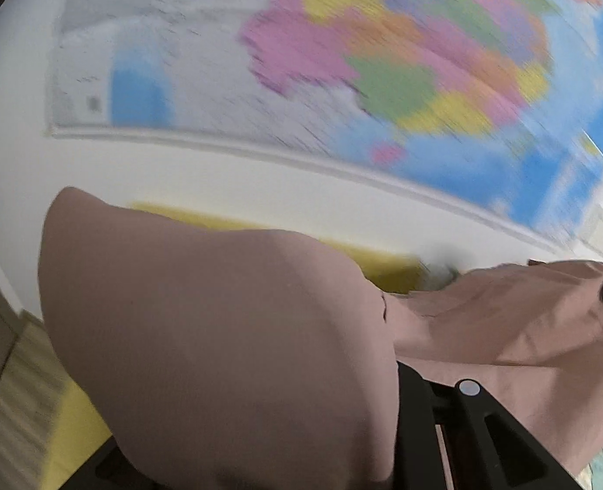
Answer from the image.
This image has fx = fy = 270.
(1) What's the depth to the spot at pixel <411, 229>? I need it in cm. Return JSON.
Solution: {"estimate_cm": 35.2}
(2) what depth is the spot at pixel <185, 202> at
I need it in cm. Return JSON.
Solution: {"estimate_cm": 34.7}
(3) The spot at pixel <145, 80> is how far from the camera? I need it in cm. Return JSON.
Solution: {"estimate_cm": 24.1}
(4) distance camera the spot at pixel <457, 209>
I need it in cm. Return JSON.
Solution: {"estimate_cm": 32.5}
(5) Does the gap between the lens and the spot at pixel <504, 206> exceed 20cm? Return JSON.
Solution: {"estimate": true}
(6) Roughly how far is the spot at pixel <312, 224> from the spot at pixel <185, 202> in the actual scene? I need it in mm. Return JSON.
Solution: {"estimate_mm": 180}
